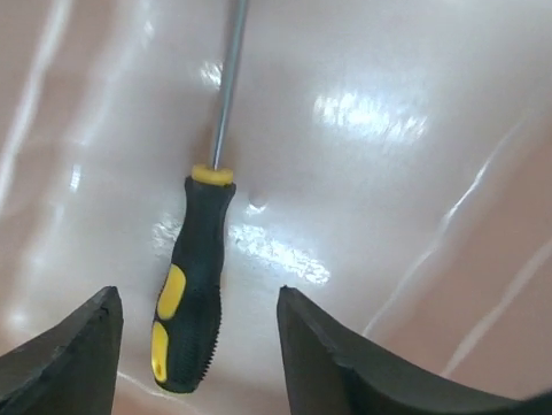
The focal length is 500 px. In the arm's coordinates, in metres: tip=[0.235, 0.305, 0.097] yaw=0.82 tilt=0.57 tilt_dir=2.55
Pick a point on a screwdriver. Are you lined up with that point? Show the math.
Screwdriver: at (189, 304)
Spot straight below the gripper: (216, 243)
Error right in the picture ≈ -0.011 m
Error up in the picture ≈ -0.024 m
Picture right, in the arm's axes = (cos(yaw), sin(yaw)) = (cos(0.82), sin(0.82)) = (0.682, 0.731)
Picture up, in the arm's axes = (-sin(yaw), cos(yaw)) = (-0.731, 0.682)
Move = error right × picture right + error up × picture up = -0.011 × (0.682, 0.731) + (-0.024) × (-0.731, 0.682) = (0.010, -0.024) m
Target = tip + move = (0.235, 0.305) + (0.010, -0.024) = (0.245, 0.281) m
Distance to move = √(0.010² + (-0.024)²) = 0.026 m
Lined up (within 0.02 m)? 0.026 ≥ 0.02, so no
